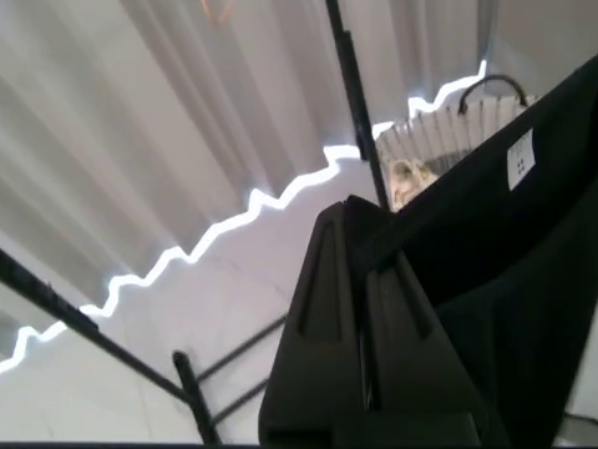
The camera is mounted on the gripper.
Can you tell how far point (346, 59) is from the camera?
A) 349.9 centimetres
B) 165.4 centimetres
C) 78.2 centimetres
C
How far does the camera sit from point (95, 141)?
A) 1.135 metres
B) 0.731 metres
A
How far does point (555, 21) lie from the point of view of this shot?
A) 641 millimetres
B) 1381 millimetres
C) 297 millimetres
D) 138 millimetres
B
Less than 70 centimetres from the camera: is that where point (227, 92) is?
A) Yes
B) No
B
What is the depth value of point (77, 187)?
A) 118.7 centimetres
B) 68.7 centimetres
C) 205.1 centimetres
A
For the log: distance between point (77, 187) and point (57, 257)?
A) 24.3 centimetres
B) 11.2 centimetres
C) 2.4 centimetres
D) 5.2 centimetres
A
